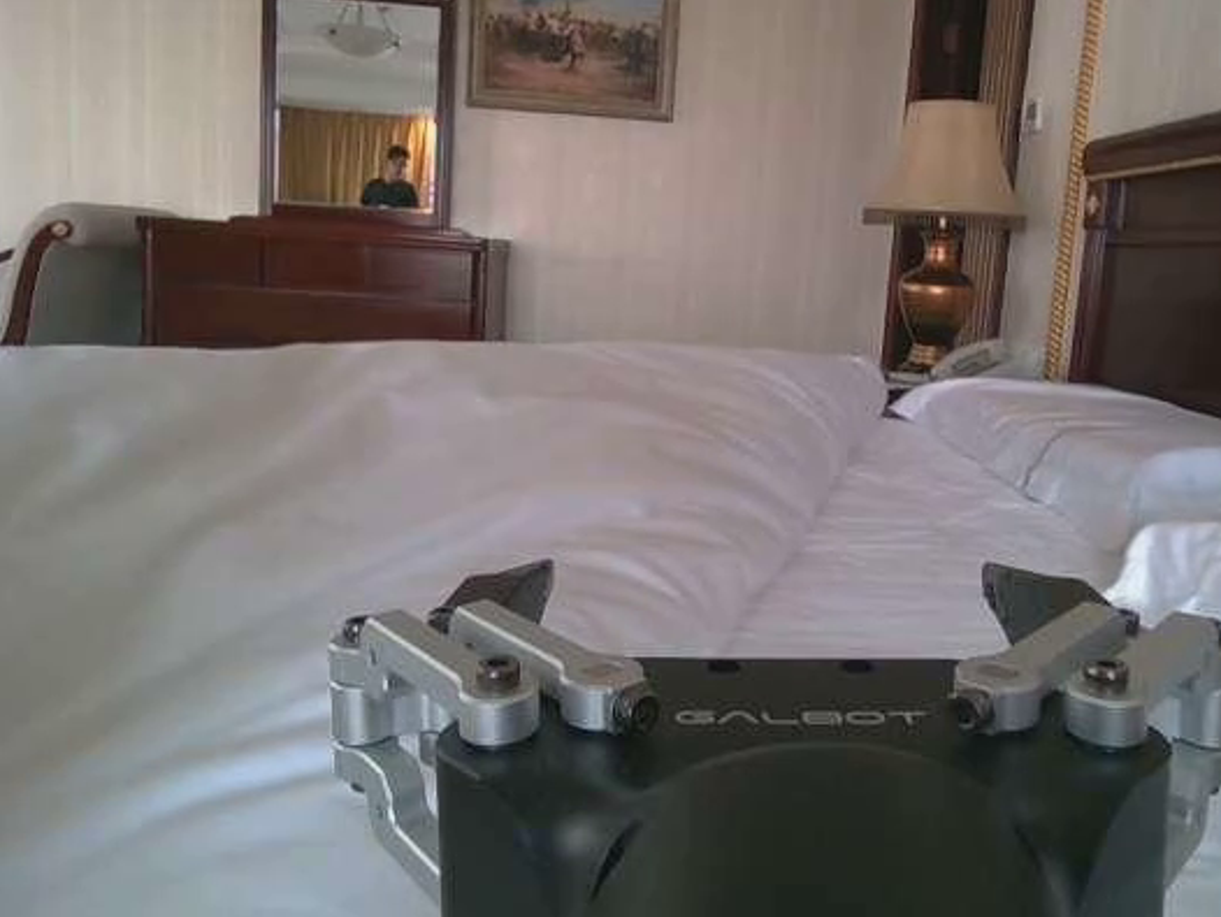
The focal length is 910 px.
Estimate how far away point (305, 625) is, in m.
0.43
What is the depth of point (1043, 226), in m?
2.35
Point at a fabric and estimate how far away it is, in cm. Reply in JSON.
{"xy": [1115, 458], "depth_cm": 119.0}
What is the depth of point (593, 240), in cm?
367.0
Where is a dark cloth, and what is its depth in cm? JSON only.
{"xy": [398, 191], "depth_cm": 354.0}
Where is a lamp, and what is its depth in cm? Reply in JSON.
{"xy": [950, 177], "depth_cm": 234.3}
